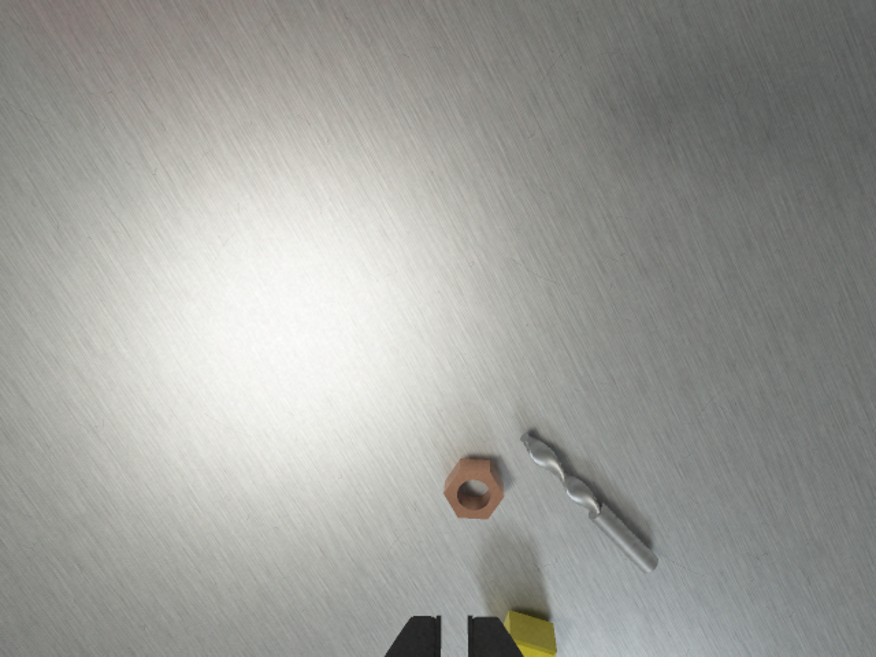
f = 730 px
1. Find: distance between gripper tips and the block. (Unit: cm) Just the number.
24.8
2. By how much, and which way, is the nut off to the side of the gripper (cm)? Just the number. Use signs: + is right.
0.8
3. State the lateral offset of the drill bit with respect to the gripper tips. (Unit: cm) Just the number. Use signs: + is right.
7.0
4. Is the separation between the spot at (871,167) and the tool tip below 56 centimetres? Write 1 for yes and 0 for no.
1
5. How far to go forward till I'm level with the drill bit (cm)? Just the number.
19.4
